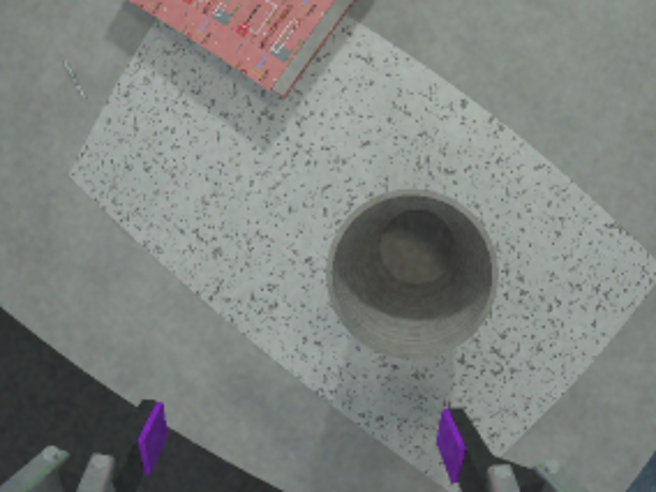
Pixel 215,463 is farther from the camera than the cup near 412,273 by 113.1 cm.
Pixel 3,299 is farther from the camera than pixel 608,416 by 11.6 cm.
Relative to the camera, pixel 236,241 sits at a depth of 35.2 cm.
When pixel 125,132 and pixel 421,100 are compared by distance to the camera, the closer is pixel 421,100.
